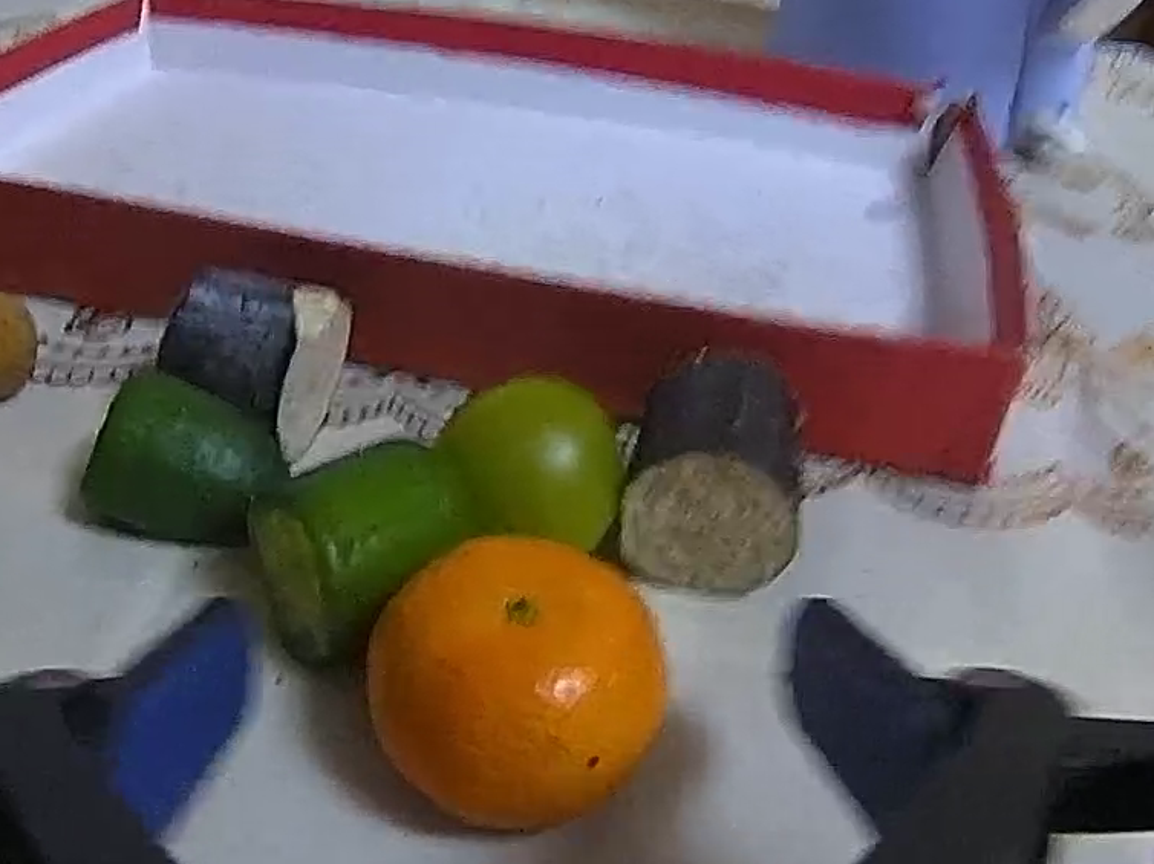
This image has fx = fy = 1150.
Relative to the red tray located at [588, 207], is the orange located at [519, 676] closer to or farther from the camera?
closer

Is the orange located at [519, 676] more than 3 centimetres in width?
Yes

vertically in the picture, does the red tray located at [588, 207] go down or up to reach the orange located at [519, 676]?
down

